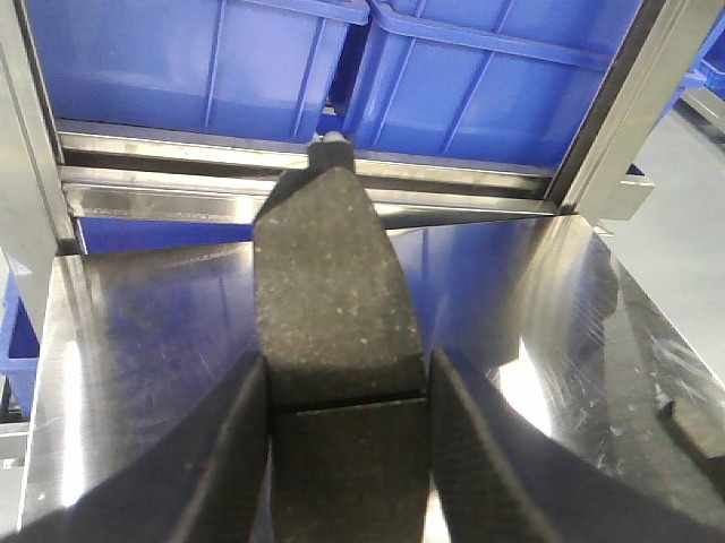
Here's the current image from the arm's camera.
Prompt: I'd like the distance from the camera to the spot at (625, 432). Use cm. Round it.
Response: 49 cm

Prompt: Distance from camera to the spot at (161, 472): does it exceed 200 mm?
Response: No

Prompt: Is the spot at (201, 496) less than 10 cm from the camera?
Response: Yes

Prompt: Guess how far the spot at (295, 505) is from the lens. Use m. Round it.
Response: 0.12 m

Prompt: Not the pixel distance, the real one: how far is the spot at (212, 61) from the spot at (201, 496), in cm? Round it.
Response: 57 cm

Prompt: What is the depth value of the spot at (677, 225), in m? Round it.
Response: 2.10 m

